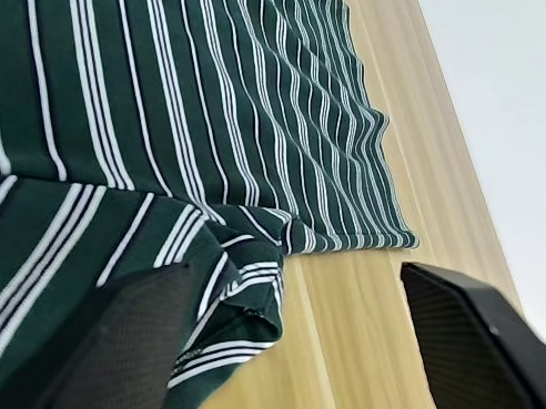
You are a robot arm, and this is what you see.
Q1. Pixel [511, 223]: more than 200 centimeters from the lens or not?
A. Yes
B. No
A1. B

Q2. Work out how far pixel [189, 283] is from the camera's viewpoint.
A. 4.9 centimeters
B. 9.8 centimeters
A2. B

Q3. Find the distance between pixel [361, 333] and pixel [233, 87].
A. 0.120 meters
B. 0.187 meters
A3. B

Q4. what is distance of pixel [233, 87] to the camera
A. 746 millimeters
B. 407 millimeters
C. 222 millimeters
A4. C

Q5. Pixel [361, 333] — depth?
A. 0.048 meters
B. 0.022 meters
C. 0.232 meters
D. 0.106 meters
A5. C

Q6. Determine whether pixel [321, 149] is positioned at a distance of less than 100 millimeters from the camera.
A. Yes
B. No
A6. B

